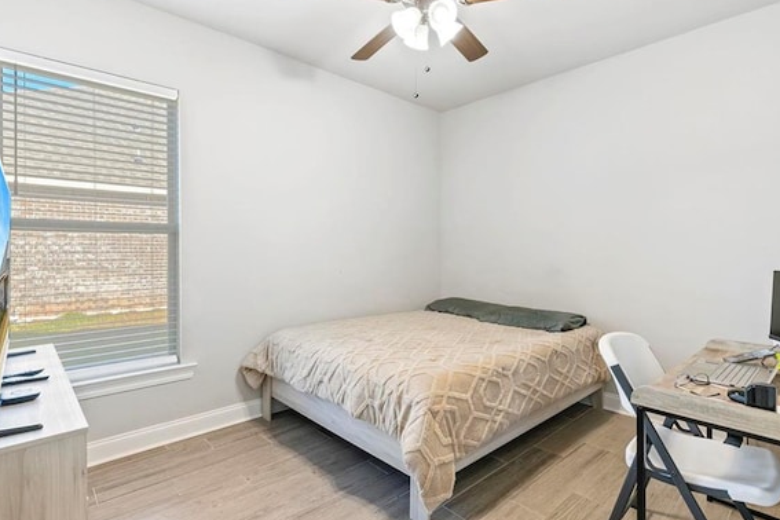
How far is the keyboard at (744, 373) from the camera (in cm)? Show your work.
Edges: (708, 375), (772, 377)
True size across the line of sight ≈ 24.8 cm
Size in the image = √((772 − 708)² + (377 − 375)²) = 64 px
Focal length ≈ 390 px
Distance from the camera = focal length × true size ÷ size in the image = 390 × 24.8 ÷ 64 = 151.1 cm
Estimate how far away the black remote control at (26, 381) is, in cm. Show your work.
Edges: (2, 383), (49, 376)
True size across the line of sight ≈ 17.8 cm
Size in the image = √((49 − 2)² + (383 − 376)²) = 48 px
Distance from the camera = focal length × true size ÷ size in the image = 390 × 17.8 ÷ 48 = 144.6 cm
